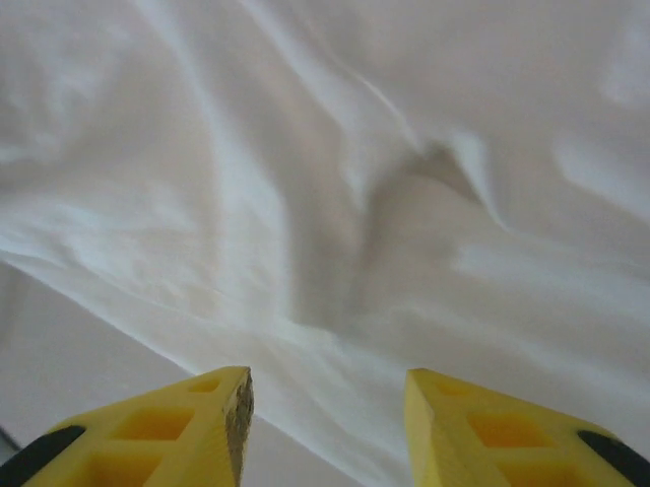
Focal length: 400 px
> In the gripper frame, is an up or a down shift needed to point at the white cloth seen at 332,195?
up
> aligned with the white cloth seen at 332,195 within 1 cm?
nope
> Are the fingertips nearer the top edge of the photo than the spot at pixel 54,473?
yep
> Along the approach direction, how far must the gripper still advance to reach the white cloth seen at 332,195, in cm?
approx. 7 cm
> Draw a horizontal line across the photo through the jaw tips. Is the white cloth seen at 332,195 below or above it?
above
